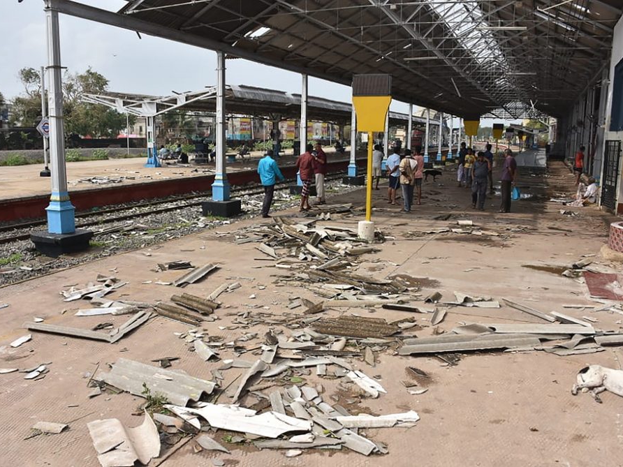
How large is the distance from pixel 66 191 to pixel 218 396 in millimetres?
7672

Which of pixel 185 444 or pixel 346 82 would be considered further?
pixel 346 82

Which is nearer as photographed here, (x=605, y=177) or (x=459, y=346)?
(x=459, y=346)

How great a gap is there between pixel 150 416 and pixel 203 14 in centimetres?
1225

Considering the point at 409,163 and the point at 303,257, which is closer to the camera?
the point at 303,257

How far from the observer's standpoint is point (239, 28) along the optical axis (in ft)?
51.5

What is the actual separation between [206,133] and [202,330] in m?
74.7

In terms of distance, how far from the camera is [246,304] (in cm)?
749

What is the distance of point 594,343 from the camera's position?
6023 millimetres

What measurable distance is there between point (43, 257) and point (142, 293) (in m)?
4.09

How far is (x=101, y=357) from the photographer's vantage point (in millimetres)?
5668

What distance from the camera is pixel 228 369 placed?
17.7 ft

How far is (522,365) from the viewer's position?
18.0 ft

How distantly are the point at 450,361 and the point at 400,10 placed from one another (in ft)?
52.1

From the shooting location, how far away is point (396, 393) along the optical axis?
4.93m

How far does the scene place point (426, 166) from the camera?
39.8m

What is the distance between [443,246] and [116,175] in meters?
21.3

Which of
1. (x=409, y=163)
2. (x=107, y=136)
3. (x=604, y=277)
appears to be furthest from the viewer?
(x=107, y=136)

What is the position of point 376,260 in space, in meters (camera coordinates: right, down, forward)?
(1.19, 0.49, 10.30)

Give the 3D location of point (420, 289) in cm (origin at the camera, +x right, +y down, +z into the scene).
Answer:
(160, 83, 830)

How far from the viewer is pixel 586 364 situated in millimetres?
5497

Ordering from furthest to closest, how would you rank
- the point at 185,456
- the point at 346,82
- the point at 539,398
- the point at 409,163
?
1. the point at 346,82
2. the point at 409,163
3. the point at 539,398
4. the point at 185,456

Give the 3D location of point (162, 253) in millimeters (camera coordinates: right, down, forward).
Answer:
(-2911, 382, 10861)
